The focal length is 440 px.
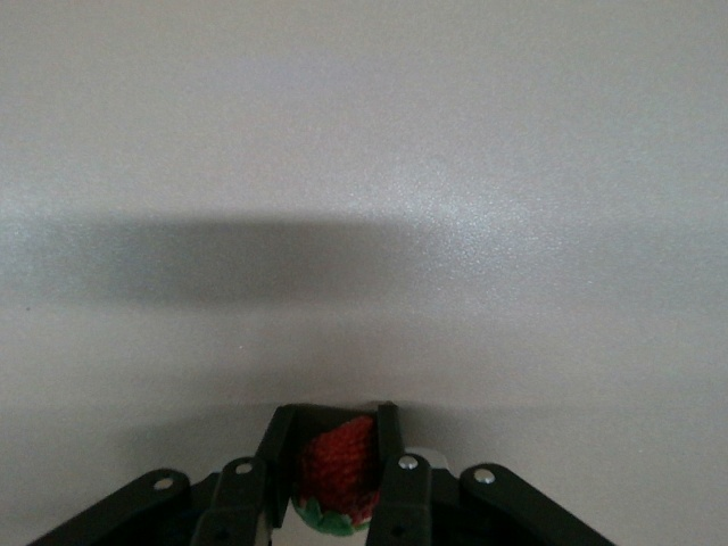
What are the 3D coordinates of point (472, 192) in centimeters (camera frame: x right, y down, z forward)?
(3.6, -2.8, 14.9)

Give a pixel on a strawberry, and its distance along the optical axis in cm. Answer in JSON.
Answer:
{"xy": [337, 470], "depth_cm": 13.7}

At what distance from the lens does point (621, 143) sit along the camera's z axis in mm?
149

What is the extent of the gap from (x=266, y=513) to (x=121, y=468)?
0.235 ft

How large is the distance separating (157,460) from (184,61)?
0.135 m

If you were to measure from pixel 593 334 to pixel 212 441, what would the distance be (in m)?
0.138

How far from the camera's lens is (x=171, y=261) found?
147 millimetres

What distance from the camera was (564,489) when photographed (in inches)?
6.14

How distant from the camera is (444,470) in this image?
0.416 ft

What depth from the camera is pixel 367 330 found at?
15.0 cm

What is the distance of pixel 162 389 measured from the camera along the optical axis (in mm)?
150

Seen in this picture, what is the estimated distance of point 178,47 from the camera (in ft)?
0.468

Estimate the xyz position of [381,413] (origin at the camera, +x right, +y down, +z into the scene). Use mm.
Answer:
(5, 48, 152)

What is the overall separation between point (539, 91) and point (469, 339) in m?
0.087

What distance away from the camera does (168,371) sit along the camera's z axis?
149 mm
